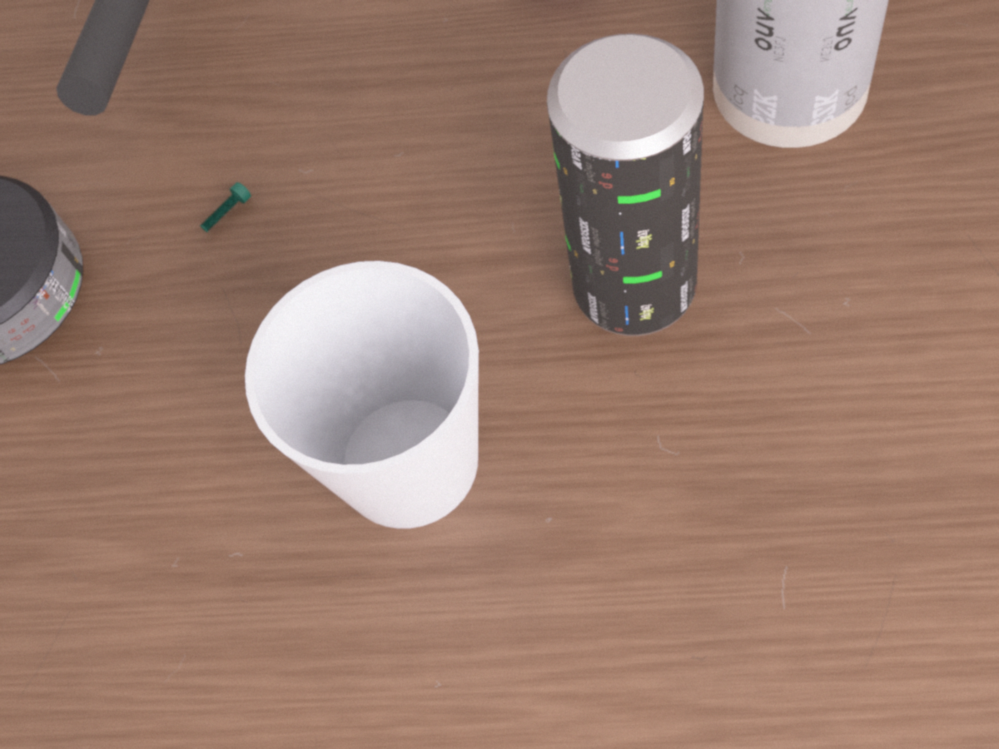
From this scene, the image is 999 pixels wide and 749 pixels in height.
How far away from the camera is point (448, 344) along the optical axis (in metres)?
0.48

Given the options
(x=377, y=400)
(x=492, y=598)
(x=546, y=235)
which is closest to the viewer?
(x=492, y=598)

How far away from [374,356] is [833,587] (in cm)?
19.8

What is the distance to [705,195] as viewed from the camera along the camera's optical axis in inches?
22.40

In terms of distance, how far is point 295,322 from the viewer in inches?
18.58

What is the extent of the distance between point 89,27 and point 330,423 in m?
0.21

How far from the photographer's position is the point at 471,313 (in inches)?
21.92

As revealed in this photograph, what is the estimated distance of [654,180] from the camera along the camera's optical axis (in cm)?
43.9

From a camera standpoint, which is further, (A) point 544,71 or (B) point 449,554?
(A) point 544,71

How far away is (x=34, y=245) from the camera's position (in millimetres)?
557

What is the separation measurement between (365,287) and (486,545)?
11.5cm

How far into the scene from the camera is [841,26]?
1.659 ft

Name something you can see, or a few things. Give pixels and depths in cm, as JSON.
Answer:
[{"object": "cup", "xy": [372, 389], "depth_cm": 52.6}, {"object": "can", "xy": [629, 179], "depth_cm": 43.6}]

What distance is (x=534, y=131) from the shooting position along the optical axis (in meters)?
0.59

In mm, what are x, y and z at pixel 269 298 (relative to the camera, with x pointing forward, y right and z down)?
(573, -102, -34)

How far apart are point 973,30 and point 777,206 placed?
0.432 feet

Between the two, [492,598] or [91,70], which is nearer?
[492,598]

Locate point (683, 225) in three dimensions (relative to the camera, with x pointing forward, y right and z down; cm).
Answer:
(47.8, 6.8, -5.5)
